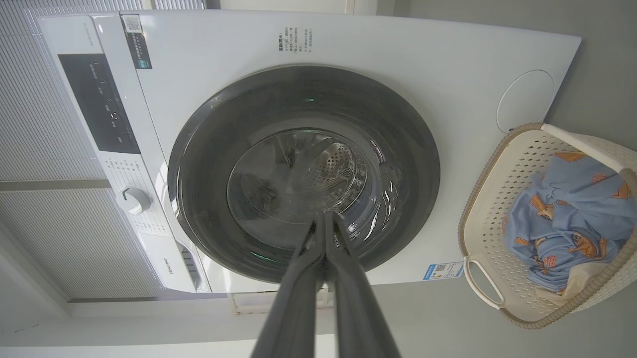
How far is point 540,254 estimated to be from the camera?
0.364 metres

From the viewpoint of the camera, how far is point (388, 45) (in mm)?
331

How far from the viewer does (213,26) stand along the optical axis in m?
0.303

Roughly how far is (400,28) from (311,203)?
345mm

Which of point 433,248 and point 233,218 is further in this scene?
point 433,248

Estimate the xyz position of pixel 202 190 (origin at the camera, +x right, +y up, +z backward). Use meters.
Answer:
(-0.192, -0.020, -0.404)

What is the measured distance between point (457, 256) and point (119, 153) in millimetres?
733

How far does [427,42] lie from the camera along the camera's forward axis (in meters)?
0.332

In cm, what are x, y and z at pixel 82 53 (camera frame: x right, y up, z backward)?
(-31.7, 16.9, -30.7)

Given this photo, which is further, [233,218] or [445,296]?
[445,296]

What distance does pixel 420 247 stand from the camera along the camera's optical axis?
55.7cm

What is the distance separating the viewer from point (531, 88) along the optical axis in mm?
379

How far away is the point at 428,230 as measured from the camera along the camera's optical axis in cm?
52.9

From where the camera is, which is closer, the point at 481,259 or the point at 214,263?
the point at 481,259

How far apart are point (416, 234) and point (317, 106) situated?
33.0 cm

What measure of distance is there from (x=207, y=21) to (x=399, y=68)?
266mm

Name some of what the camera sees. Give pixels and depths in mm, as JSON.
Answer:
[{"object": "dark panel", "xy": [100, 105], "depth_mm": 344}]

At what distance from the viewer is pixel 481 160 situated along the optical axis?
44.4cm
